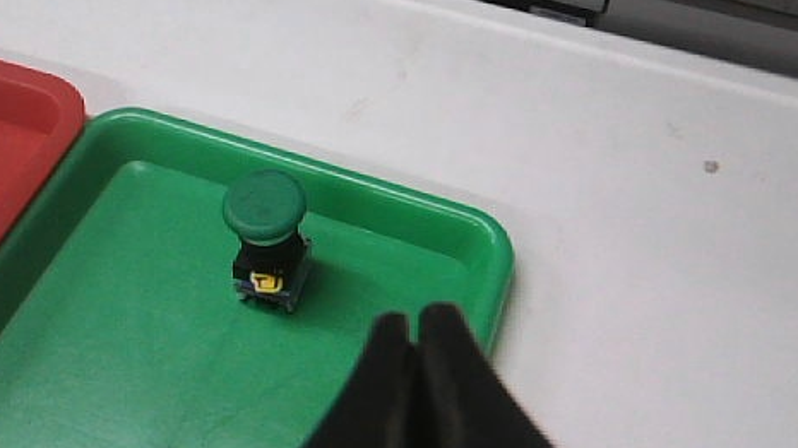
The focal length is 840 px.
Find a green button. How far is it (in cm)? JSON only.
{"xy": [264, 202], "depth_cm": 38.6}
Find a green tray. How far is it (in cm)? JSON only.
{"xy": [137, 402], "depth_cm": 40.4}
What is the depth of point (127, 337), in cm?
42.4
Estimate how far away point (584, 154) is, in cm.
51.3
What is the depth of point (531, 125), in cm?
52.5
